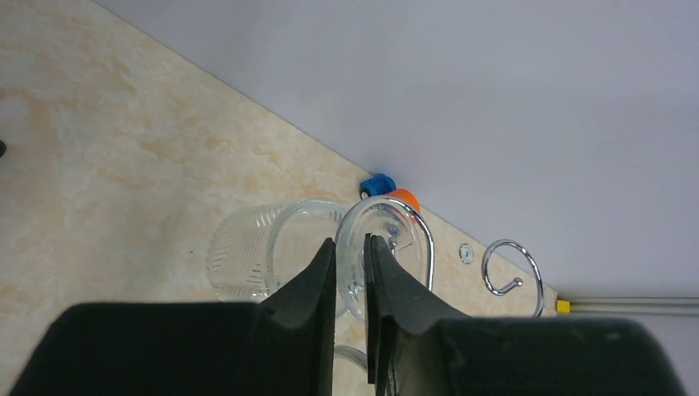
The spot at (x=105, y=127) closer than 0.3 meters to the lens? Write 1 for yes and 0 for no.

0

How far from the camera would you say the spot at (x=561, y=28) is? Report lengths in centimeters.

31.1 centimeters

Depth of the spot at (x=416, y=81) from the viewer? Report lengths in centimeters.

41.0 centimeters

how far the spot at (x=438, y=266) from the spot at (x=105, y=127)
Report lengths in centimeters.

54.5 centimeters

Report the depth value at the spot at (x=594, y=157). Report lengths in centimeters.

43.8 centimeters

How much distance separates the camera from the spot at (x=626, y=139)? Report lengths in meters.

0.400 meters

